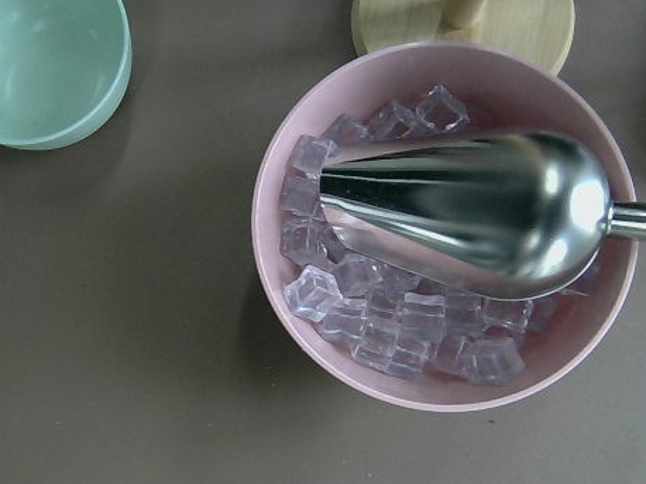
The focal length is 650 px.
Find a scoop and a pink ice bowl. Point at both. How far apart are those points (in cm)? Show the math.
Scoop: pixel (502, 216), depth ≈ 32.7 cm
Pink ice bowl: pixel (507, 92), depth ≈ 37.0 cm
Offset across the image ≈ 7.8 cm
Depth offset = 37.0 - 32.7 = 4.3 cm
Straight-line distance = √(offset across the image² + depth offset²) = √(7.8² + 4.3²) = 8.9 cm
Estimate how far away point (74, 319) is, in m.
0.449
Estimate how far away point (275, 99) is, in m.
0.460
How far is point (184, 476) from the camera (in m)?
0.429
